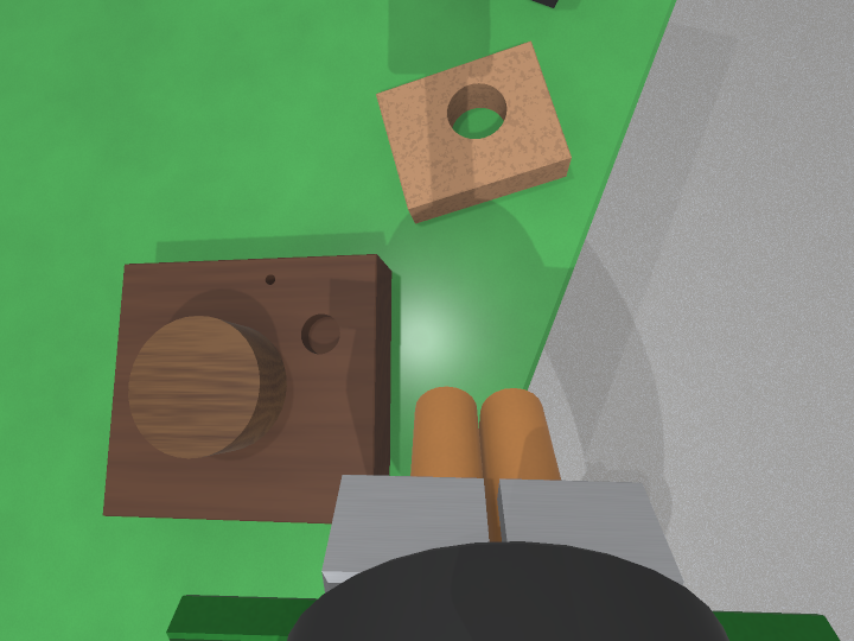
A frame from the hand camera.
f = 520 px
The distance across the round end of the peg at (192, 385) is 1.9 inches.
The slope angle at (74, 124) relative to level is 0°.
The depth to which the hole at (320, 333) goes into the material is 0.3 inches.
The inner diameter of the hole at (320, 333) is 0.6 inches.
